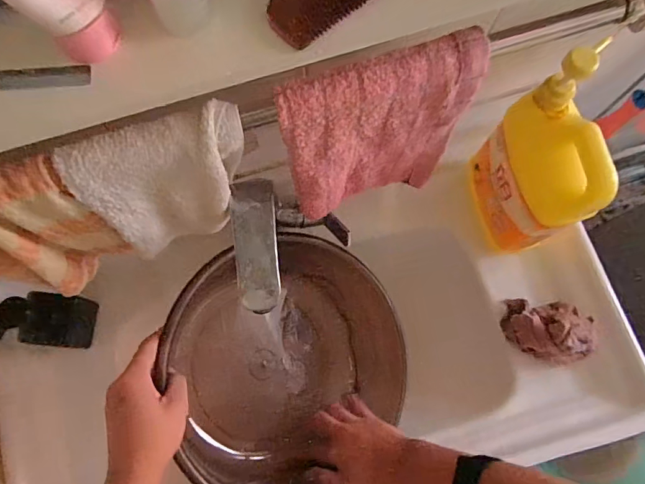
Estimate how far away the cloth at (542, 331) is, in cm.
57.3
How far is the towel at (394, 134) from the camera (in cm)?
41.8
